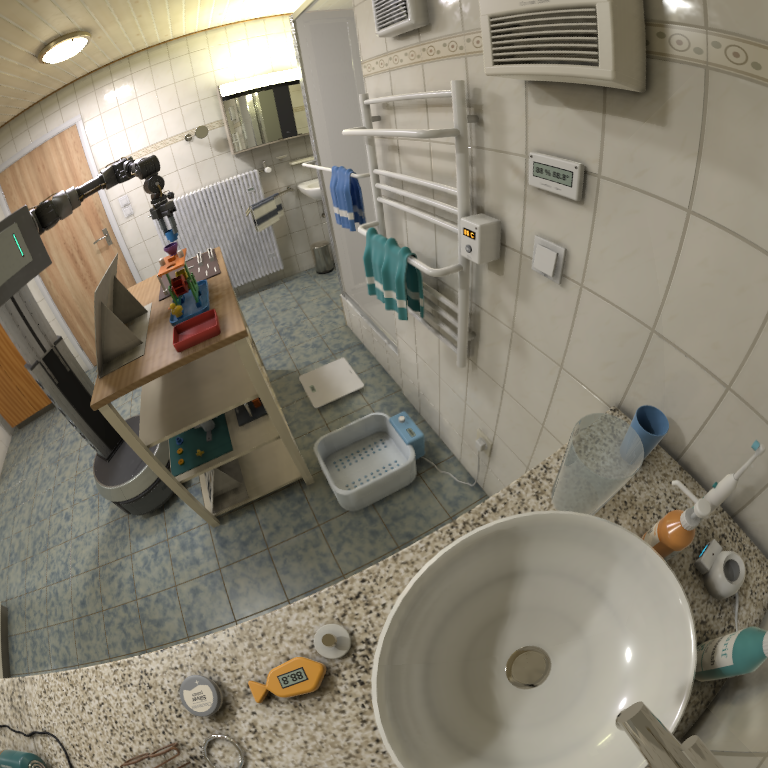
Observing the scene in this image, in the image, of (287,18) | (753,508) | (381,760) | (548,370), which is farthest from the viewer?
(287,18)

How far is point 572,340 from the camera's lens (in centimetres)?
68.8

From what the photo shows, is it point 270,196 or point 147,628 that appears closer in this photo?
point 147,628

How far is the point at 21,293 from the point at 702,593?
85.00 inches

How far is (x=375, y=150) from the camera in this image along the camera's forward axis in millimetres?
980

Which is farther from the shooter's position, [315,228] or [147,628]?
[315,228]

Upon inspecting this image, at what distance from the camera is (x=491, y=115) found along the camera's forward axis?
57.5cm

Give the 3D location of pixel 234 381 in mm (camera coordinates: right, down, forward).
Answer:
(-543, -9, 1221)

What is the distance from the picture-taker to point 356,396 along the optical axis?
75.66 inches

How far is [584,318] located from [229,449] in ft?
4.128

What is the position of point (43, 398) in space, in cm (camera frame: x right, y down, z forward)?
(-290.4, 12.4, 206.3)

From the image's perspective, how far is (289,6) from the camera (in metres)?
1.462

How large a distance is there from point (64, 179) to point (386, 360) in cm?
280.8

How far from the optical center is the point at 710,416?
0.424 m

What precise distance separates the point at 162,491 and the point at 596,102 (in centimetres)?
202.4

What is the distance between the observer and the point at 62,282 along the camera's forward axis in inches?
79.24

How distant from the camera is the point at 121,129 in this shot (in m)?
1.630

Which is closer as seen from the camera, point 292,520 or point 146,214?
point 292,520

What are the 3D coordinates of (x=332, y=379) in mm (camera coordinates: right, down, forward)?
(-291, -25, 2005)

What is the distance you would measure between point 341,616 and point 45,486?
2.619m

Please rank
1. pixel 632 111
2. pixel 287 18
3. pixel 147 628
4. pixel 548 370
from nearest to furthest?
pixel 632 111
pixel 548 370
pixel 147 628
pixel 287 18

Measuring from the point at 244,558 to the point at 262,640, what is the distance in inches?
42.07

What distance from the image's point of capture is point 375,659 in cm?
28.4
